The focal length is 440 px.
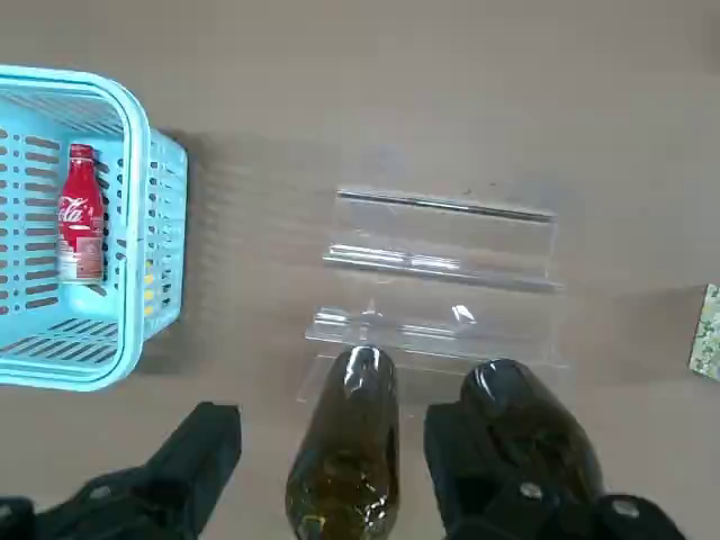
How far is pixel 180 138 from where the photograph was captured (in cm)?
59.5

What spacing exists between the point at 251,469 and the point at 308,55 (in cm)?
59.5

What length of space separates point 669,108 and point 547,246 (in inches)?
9.18

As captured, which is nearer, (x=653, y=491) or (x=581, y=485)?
(x=581, y=485)

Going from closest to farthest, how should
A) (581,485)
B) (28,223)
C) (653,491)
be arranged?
1. (581,485)
2. (28,223)
3. (653,491)

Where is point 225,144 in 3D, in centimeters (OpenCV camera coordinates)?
(-18.8, -17.8, 59.3)

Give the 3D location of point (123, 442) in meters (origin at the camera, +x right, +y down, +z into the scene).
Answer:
(-0.363, 0.254, 0.653)

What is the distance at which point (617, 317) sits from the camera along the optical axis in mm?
593

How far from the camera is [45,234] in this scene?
0.579m

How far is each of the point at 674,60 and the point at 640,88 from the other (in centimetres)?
5.1

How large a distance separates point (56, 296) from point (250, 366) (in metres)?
0.287

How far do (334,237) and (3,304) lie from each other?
41.2 centimetres

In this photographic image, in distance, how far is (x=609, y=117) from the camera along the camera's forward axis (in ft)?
1.848

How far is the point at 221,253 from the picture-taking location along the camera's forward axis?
2.004 ft

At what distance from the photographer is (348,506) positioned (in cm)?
24.1

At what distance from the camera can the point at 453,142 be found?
57.7cm

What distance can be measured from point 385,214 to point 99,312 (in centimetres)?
43.4

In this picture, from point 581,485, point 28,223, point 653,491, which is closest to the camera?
point 581,485

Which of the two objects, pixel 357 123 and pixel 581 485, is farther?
pixel 357 123

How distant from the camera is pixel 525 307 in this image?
1.962ft

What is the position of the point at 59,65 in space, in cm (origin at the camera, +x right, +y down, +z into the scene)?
(-41.8, -28.7, 59.2)

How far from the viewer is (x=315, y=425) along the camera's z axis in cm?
30.4
